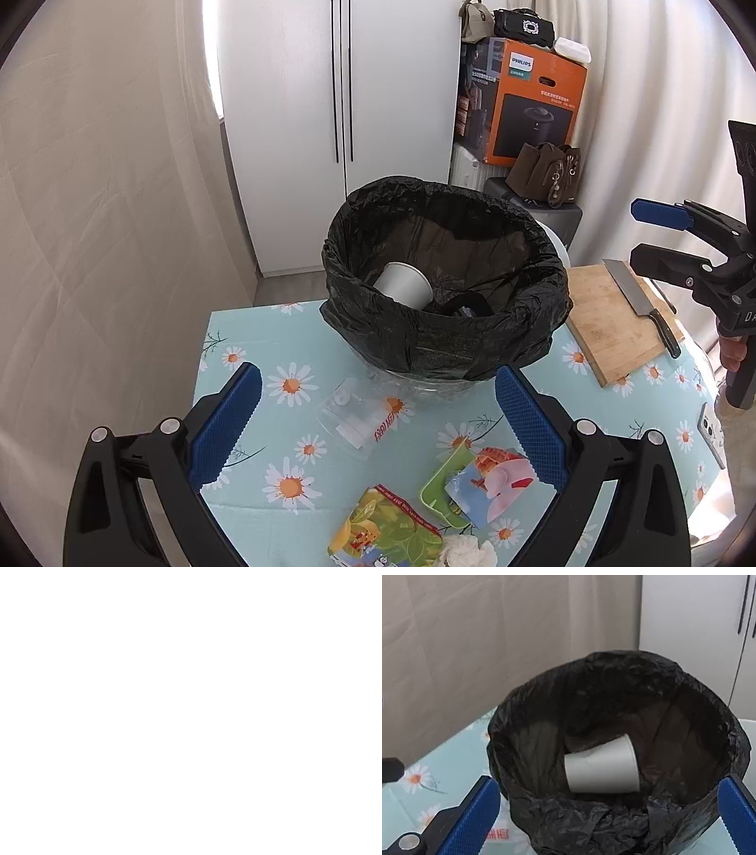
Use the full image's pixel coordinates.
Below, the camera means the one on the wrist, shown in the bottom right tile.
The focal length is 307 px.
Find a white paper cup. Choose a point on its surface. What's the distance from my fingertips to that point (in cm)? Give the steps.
Where the fingertips would meet: pixel (606, 781), depth ≈ 12.9 cm
White paper cup: pixel (601, 767), depth ≈ 38.5 cm
Forward = object depth − fingertip depth = 38.5 − 12.9 = 25.6 cm
Right of the fingertips ≈ -0.5 cm
Down from the fingertips ≈ 5.4 cm
Total distance = √(forward² + right² + down²) = √(25.6² + (-0.5)² + 5.4²) = 26.2 cm
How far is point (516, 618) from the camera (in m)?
0.820
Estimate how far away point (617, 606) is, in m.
1.237
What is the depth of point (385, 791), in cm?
41.0
